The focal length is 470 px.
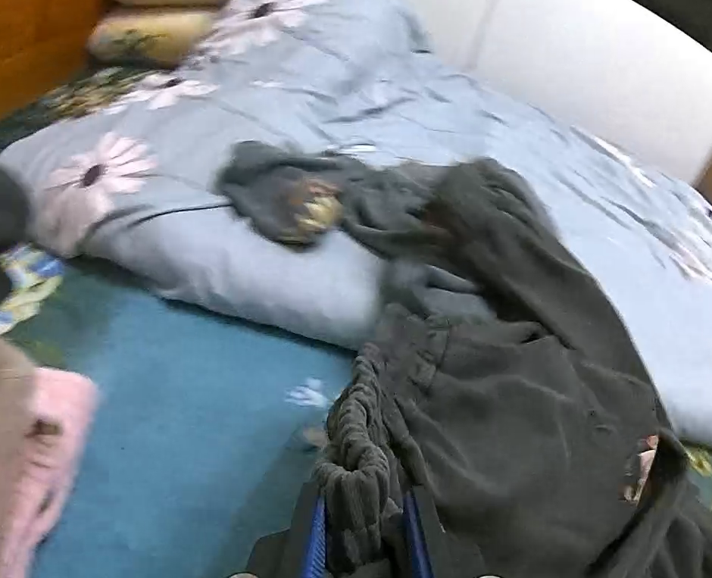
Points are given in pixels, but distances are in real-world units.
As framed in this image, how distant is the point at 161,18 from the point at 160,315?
2.741 ft

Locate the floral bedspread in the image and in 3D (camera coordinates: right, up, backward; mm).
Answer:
(201, 417), at (-122, -98, -340)

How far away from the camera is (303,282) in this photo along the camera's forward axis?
1.395 ft

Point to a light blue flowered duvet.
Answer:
(504, 145)

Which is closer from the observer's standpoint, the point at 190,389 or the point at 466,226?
the point at 190,389

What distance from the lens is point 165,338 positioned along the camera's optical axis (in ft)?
1.283

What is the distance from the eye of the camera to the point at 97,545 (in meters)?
0.239

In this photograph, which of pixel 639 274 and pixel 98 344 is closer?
pixel 98 344

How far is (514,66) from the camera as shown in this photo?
57.39 inches

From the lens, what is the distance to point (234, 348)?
0.402 metres

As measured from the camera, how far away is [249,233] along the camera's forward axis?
0.449 m

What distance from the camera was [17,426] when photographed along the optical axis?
19.4 cm

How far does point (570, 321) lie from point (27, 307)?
1.669 feet

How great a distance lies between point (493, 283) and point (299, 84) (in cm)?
49.1

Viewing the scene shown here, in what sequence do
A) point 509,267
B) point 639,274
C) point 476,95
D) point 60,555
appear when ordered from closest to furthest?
point 60,555, point 509,267, point 639,274, point 476,95

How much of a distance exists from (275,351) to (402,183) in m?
0.278

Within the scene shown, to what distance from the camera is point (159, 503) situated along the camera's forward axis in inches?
10.90

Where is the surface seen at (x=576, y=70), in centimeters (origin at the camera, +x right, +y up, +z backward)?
(77.1, 81.9, -141.0)

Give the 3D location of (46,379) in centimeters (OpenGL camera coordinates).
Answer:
(-21.1, -5.2, -26.1)
